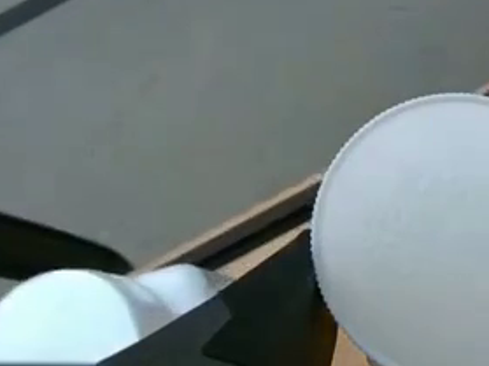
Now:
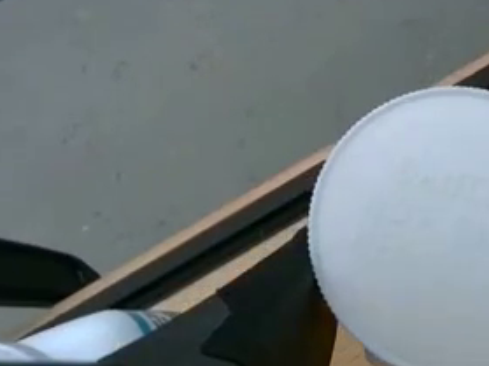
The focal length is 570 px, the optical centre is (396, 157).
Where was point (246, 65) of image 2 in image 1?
[267, 86]
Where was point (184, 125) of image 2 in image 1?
[206, 141]
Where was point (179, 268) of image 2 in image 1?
[221, 255]
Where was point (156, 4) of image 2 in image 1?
[185, 25]
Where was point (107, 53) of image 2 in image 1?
[136, 70]
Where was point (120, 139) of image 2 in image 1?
[143, 152]
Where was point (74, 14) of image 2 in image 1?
[106, 32]
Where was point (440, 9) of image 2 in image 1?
[456, 39]
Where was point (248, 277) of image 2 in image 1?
on the gripper
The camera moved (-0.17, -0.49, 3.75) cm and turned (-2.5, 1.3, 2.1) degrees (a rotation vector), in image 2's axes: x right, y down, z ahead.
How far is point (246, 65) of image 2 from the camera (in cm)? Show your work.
Same point in image 1: (267, 86)
Lens distortion: small
With the camera's turn undone = (267, 86) rotated by (2.5, -1.3, -2.1) degrees = (249, 65)
Shift in x = 249 - 246 = 3 px, too small to triangulate
Estimated depth: about 121.3 cm
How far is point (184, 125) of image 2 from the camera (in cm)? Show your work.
Same point in image 1: (206, 141)
Lens distortion: small
With the camera's turn undone = (206, 141) rotated by (2.5, -1.3, -2.1) degrees = (190, 123)
Shift in x = 190 - 184 = 6 px, too small to triangulate
Estimated depth: about 119.4 cm
